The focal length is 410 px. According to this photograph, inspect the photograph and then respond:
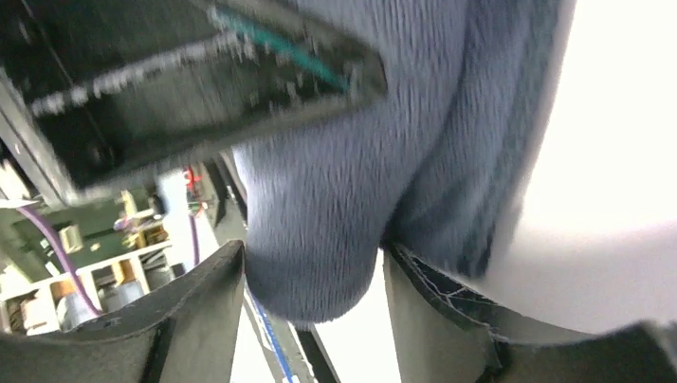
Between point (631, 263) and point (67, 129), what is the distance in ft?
0.420

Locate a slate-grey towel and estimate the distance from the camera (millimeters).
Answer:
(374, 142), 105 millimeters

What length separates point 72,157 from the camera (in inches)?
3.65

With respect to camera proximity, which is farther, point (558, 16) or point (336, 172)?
point (336, 172)

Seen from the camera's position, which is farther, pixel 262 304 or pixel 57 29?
pixel 262 304

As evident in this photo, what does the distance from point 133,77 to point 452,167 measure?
85 mm

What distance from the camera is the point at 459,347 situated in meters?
0.071

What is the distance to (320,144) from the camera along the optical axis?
105mm

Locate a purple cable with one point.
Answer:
[57,244]

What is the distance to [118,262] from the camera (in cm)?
271.6

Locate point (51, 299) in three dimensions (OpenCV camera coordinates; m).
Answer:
(-1.870, 0.702, 2.541)

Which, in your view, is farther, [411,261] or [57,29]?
[411,261]

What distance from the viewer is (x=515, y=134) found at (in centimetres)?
10.1

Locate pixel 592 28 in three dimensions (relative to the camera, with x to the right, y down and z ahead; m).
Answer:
(0.049, -0.031, 0.082)

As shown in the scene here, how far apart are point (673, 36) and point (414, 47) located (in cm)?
4.6

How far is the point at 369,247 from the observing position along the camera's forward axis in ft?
0.410

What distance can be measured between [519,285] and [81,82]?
0.123 meters

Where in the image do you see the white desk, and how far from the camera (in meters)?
(638, 160), 0.081 meters

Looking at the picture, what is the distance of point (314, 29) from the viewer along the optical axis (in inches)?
3.57

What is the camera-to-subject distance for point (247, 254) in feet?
0.428
